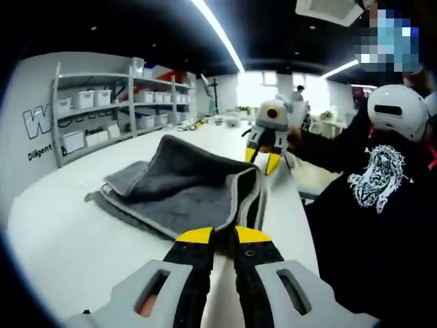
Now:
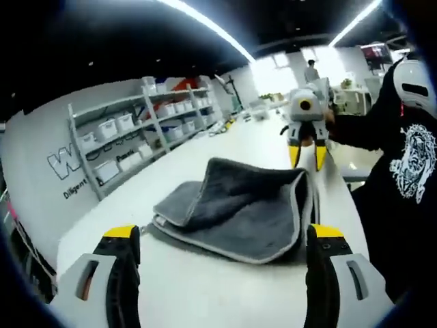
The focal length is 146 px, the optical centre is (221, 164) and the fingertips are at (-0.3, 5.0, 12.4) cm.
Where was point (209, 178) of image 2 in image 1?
[160, 154]
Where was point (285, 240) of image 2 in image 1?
[219, 221]
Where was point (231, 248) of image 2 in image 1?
[164, 223]
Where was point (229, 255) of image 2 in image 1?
[160, 229]
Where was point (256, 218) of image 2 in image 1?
[196, 199]
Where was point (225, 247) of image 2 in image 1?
[159, 221]
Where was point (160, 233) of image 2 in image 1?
[103, 201]
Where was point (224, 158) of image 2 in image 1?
[177, 137]
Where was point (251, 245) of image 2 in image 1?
[185, 223]
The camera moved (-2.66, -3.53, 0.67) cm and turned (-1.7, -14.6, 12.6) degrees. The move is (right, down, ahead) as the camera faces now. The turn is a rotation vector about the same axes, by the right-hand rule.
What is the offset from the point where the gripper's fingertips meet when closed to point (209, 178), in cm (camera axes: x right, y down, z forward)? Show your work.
Match in image 1: (160, 154)
Lens distortion: small
Without the rotation = (160, 154) rotated by (1.7, 14.6, -12.6) degrees = (199, 159)
Shift in y = 159 - 178 = -19 px
Pixels from centre = 159 - 164 = -5 px
Depth = (focal length · move down - pixels from centre · move ahead) / shift = (146 · (-3.53) - (-5) · 0.67) / (-19) = (-515.38 - (-3.35)) / (-19) = -512.03 / (-19) = 26.9 cm
Right of the camera = (x - centre x) · depth / focal length = (209 - 221) · 26.9 / 146 = -2.2 cm
Down from the camera = (y - centre y) · depth / focal length = (178 - 164) · 26.9 / 146 = 2.6 cm
Offset = (right, down, depth) - fingertips = (-2.2, 2.6, 26.9) - (-0.3, 5.0, 12.4) = (-1.9, -2.4, 14.5) cm
Would closing now pinch that exact spot? no
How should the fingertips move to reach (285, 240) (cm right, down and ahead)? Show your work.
Match in image 1: (219, 221)
Lens distortion: too large to triangulate
Depth by eye ≈ 13.9 cm
Right of the camera ≈ 7.3 cm
Down from the camera ≈ 8.8 cm
Offset = (right, down, depth) - fingertips = (7.3, 8.8, 13.9) - (-0.3, 5.0, 12.4) = (7.6, 3.8, 1.5) cm
Would closing now pinch that exact spot? no
